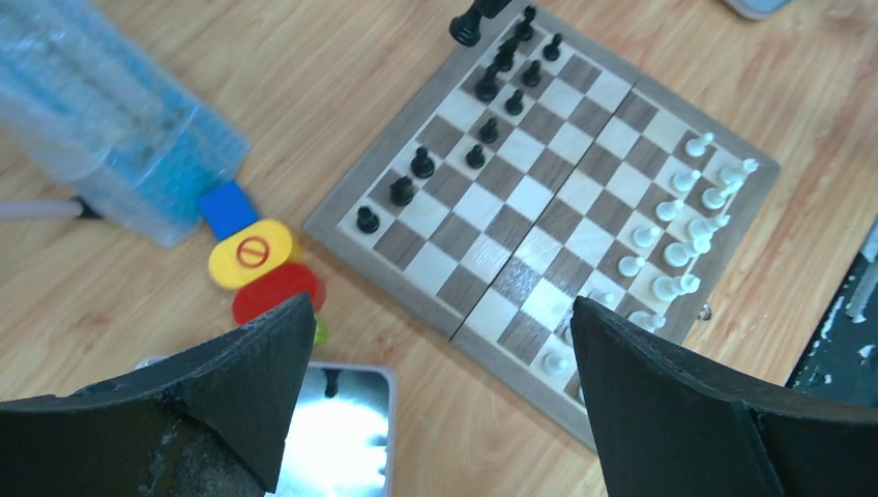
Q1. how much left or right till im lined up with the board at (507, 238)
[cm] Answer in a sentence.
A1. I need to move sideways to line up with the board at (507, 238), and the move is 4.8 centimetres right.

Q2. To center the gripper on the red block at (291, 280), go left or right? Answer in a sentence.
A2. To line up with the red block at (291, 280), the gripper must shift left.

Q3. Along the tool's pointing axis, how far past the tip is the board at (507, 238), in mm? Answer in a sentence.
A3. For the fingertips to be even with the board at (507, 238), the arm must advance 148 millimetres.

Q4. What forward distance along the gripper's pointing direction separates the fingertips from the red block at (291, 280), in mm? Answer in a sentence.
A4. Counting only the direction the gripper points, the red block at (291, 280) is ahead of the jaw tips by 109 millimetres.

